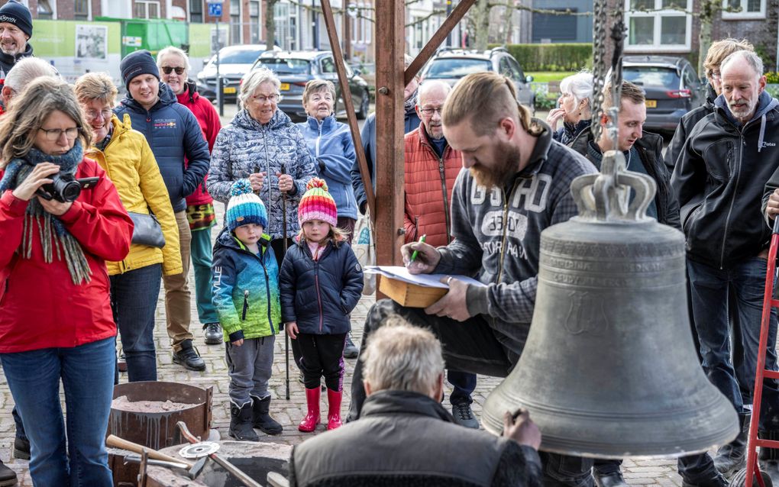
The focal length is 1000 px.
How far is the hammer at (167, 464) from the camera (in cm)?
449.2
